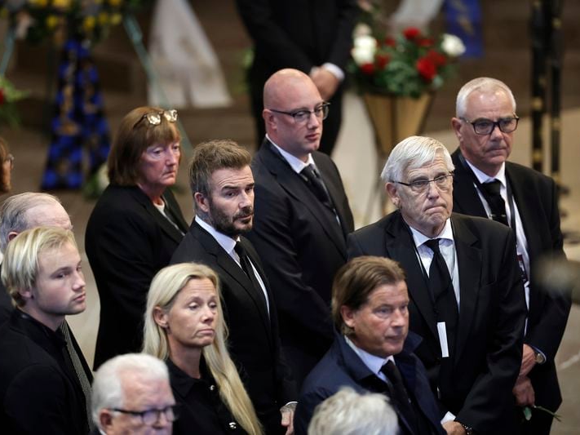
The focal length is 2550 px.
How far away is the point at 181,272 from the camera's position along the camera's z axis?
8.12m

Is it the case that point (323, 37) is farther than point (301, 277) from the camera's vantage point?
Yes

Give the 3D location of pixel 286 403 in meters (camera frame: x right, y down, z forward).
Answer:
(-0.01, 0.67, 9.24)

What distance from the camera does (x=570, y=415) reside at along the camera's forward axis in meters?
12.3

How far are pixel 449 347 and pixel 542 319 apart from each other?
3.36ft

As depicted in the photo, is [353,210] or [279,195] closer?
[279,195]

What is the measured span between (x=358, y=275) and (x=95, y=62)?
16619 mm

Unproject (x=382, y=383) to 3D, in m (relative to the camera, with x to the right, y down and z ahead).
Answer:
(0.29, 0.53, 8.07)

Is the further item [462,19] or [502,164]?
[462,19]

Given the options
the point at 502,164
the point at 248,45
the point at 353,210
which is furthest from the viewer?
the point at 248,45

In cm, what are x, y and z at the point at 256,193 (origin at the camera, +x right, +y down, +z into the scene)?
(-13, -10, 1015)

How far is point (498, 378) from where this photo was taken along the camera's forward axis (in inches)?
355

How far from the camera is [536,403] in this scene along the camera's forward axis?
989 centimetres

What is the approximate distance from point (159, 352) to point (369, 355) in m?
0.67

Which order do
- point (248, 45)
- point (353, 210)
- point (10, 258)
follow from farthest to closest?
point (248, 45), point (353, 210), point (10, 258)

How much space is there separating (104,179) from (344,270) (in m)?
10.5

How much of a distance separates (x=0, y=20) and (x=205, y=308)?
17945 mm

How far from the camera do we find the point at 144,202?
10.3 metres

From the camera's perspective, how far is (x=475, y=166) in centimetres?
1001

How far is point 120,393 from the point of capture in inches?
276

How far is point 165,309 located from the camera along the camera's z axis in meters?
8.12

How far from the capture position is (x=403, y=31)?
1708 centimetres

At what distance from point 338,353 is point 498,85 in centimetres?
222
